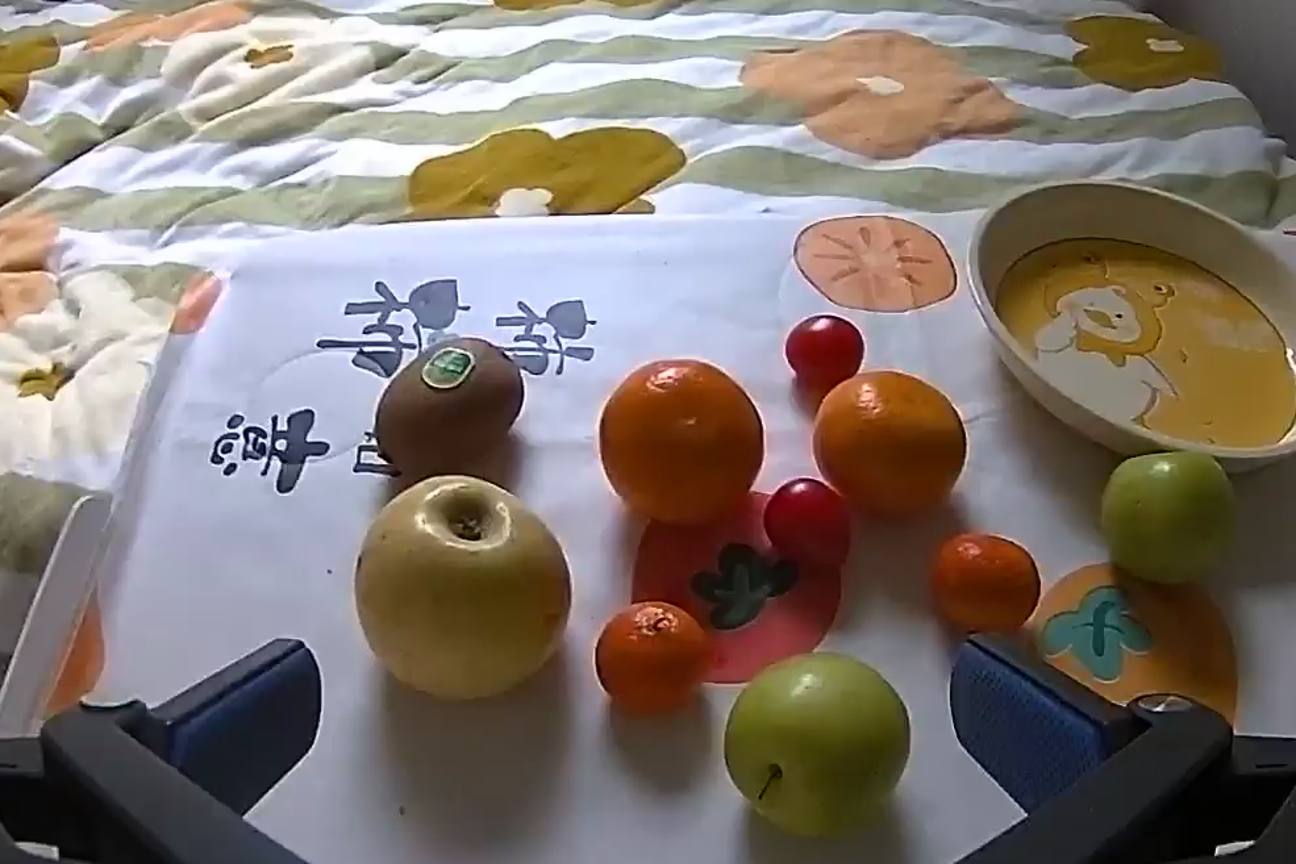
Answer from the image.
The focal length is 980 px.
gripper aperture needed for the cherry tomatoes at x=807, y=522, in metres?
Roughly 0.032 m.

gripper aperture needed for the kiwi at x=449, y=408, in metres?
Roughly 0.063 m.

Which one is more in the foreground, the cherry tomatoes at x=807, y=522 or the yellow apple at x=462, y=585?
The yellow apple sits closer.

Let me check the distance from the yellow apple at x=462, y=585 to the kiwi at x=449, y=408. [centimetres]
Approximately 10.4 cm.

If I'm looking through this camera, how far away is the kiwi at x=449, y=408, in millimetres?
About 380 mm.

